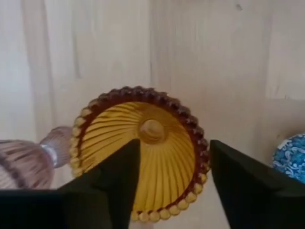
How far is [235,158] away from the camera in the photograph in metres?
0.08

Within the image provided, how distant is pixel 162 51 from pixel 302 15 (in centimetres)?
10.7

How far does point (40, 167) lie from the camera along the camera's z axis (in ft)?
0.49

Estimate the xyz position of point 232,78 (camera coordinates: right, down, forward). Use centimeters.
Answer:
(6.5, -2.9, 16.5)

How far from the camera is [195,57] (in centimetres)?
16.7

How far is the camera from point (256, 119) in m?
0.17

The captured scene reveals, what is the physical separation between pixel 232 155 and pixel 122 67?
127 millimetres

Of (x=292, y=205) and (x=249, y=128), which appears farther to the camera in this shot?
(x=249, y=128)

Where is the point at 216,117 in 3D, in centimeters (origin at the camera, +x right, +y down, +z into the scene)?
(5.5, 0.2, 17.4)

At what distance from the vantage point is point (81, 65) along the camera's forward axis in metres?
0.19

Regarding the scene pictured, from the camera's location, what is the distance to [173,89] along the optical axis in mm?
176

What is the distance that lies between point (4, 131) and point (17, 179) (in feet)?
0.38

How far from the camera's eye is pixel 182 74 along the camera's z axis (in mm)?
172

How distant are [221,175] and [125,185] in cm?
4.2

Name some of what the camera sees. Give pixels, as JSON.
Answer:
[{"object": "amber ribbed candle stick holder", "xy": [146, 143]}]

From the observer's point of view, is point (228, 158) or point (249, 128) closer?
point (228, 158)

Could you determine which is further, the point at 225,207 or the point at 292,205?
the point at 225,207

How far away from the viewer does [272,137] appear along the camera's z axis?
0.17 metres
